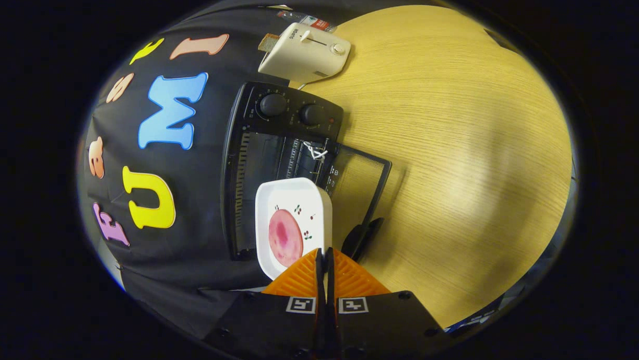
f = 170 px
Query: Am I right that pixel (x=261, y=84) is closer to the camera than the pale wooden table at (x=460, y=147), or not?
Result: No.
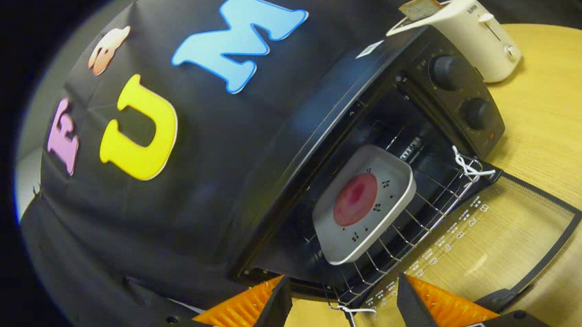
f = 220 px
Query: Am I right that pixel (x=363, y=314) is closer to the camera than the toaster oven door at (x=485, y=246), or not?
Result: No.
